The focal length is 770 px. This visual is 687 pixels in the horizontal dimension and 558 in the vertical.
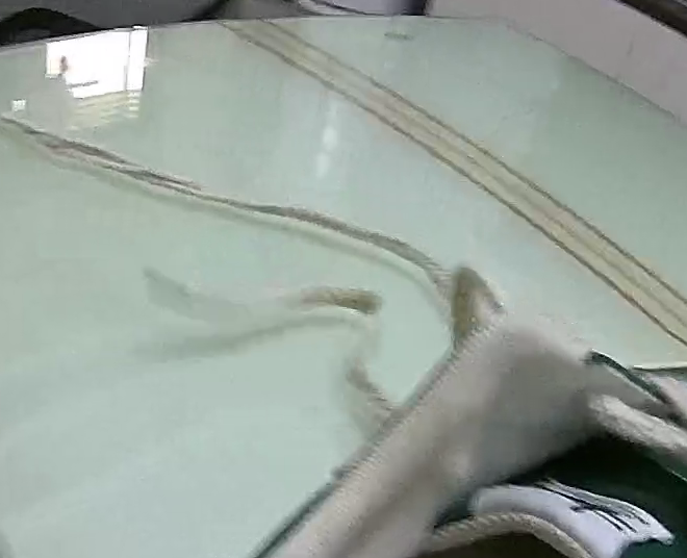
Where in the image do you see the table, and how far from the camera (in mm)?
(69, 425), 244 mm

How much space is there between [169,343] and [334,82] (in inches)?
12.19

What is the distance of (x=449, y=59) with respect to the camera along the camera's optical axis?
2.173ft

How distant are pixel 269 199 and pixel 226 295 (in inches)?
3.35

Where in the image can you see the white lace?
[317,221]

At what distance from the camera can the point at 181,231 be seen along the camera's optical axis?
34.7 cm

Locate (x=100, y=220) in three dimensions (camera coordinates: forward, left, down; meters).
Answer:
(0.342, 0.108, -0.030)

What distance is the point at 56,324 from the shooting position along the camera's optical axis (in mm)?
281

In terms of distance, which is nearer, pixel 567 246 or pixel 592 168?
pixel 567 246

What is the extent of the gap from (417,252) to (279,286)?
8.0 centimetres

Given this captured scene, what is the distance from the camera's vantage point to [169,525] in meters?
0.22

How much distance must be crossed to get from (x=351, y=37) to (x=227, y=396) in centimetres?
45.3

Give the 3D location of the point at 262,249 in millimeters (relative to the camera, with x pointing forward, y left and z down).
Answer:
(349, 36, -14)

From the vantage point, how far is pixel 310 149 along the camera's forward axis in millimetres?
446

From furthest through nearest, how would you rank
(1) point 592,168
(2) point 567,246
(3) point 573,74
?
(3) point 573,74 > (1) point 592,168 > (2) point 567,246

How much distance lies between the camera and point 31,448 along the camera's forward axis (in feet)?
0.76

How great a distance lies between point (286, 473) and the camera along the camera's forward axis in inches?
9.71

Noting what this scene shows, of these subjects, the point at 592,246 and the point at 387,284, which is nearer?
the point at 387,284

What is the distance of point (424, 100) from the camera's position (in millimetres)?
559
